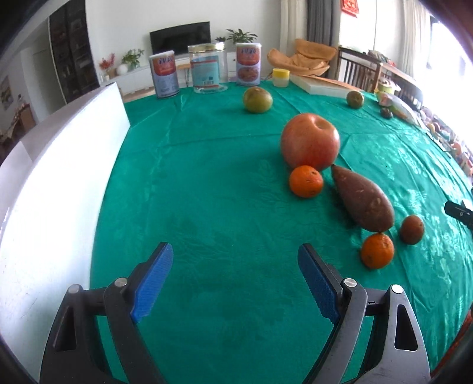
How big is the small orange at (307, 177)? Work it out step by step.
True span ≈ 3.1 cm
Edge pixels: (298, 196), (313, 167)
Span in the image = √((313 - 298)² + (196 - 167)²) = 33 px
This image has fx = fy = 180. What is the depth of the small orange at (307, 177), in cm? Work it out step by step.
Distance from the camera = focal length × true span / span in the image = 180 × 3.1 / 33 = 16.9 cm
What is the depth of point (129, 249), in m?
0.14
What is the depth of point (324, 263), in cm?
8.4
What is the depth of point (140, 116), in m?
0.33
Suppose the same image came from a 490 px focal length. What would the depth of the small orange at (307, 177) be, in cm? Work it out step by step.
Distance from the camera = focal length × true span / span in the image = 490 × 3.1 / 33 = 46.0 cm
